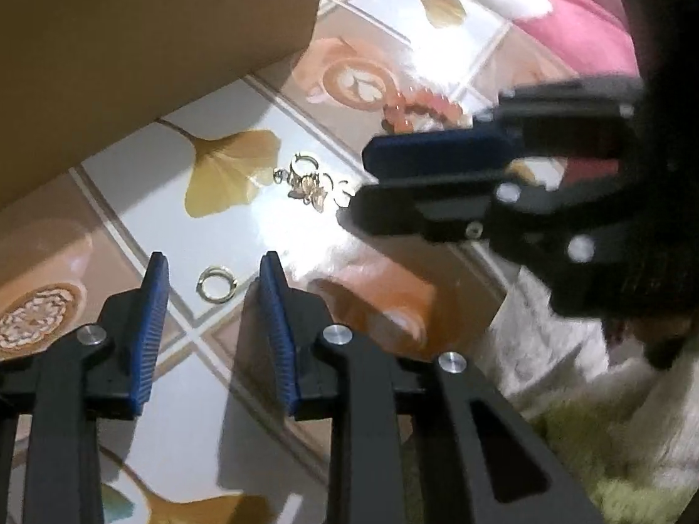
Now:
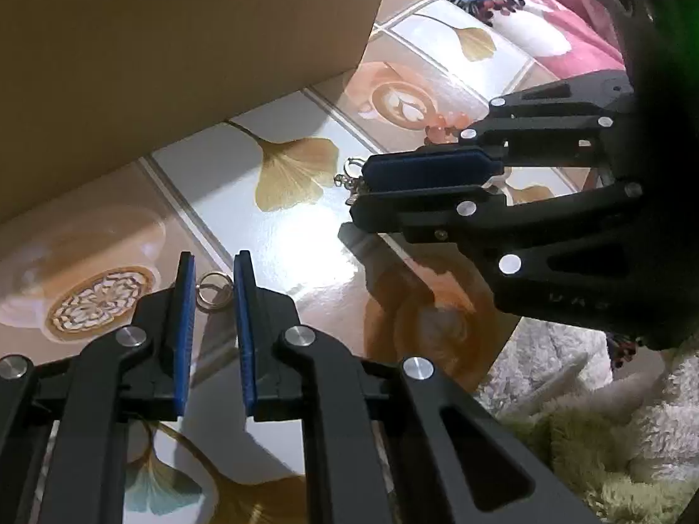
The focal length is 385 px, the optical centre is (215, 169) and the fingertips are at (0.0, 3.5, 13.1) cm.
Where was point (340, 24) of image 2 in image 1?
[281, 2]
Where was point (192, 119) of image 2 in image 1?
[125, 121]
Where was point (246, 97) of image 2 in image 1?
[181, 92]
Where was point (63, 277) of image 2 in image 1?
out of view
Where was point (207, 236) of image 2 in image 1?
[133, 247]
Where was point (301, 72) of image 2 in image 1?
[241, 59]
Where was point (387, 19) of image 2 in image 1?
out of view
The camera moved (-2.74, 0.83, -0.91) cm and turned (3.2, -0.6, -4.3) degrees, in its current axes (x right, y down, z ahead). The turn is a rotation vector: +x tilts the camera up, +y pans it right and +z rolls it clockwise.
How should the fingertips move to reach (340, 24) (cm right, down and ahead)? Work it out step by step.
Same point in image 1: (281, 2)
Lens distortion: too large to triangulate
Estimated depth: about 17.8 cm
Right of the camera: about 6.3 cm
Down from the camera: about -7.4 cm
Offset = (right, down, depth) - fingertips = (6.3, -7.4, 17.8) - (0.0, 3.5, 13.1) = (6.3, -10.9, 4.7) cm
Between the fingers? no
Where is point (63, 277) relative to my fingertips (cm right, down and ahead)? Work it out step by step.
Same point in image 1: out of view, so can't triangulate
Estimated depth: about 12.8 cm
Right of the camera: about -5.5 cm
Down from the camera: about 3.9 cm
Offset = (right, down, depth) - fingertips = (-5.5, 3.9, 12.8) - (0.0, 3.5, 13.1) = (-5.5, 0.4, -0.3) cm
Between the fingers? no
